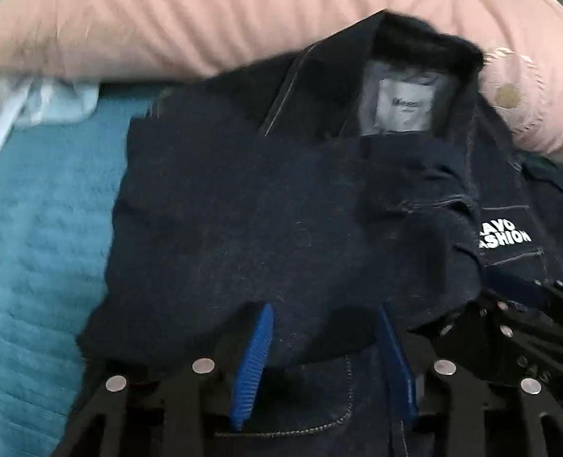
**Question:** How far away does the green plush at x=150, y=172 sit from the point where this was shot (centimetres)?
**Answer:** There isn't a green plush in this view.

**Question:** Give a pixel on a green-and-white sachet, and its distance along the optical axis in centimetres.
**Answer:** I don't see any green-and-white sachet in this image.

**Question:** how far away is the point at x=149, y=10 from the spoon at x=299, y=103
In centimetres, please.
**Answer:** The camera can't see the spoon from here.

